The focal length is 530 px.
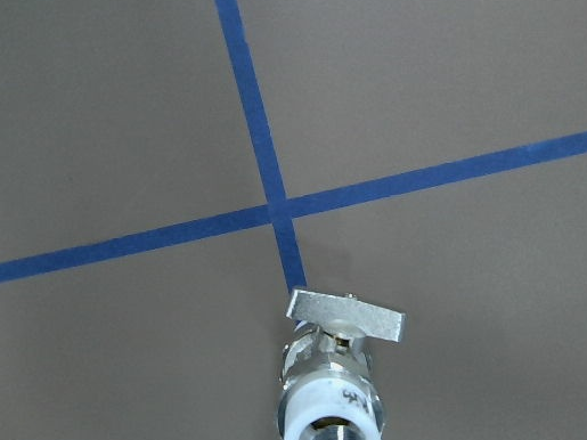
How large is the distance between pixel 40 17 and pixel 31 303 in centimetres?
14.5

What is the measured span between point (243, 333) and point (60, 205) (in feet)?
0.372

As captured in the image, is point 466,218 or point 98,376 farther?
point 98,376

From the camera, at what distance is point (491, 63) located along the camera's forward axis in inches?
9.71

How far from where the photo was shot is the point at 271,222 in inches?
10.35

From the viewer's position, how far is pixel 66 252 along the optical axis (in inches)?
10.63

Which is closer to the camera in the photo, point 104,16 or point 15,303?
point 104,16

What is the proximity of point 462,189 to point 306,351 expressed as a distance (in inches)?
4.26

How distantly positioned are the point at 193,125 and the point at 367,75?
0.288 feet

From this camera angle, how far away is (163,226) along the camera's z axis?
0.266 m

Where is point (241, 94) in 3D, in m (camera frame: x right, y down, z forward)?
(-0.025, -0.061, 0.254)

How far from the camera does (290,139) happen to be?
0.841 feet

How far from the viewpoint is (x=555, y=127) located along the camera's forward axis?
0.250 meters

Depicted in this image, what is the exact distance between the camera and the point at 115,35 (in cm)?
25.2

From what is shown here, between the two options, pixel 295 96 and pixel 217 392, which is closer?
pixel 295 96

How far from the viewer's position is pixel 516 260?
0.854 feet

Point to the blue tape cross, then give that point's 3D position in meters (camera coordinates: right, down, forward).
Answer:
[279,212], at (-0.007, -0.004, 0.262)

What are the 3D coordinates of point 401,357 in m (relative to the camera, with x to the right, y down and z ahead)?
(0.055, 0.070, 0.271)
